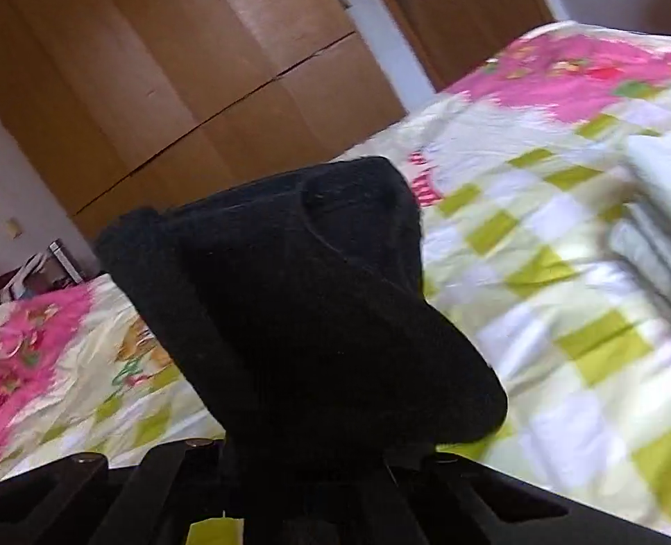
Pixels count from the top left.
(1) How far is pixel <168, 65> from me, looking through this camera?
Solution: 213 cm from the camera.
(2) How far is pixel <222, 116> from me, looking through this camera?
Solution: About 226 cm.
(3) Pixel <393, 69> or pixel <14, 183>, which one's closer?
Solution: Pixel <14, 183> is closer to the camera.
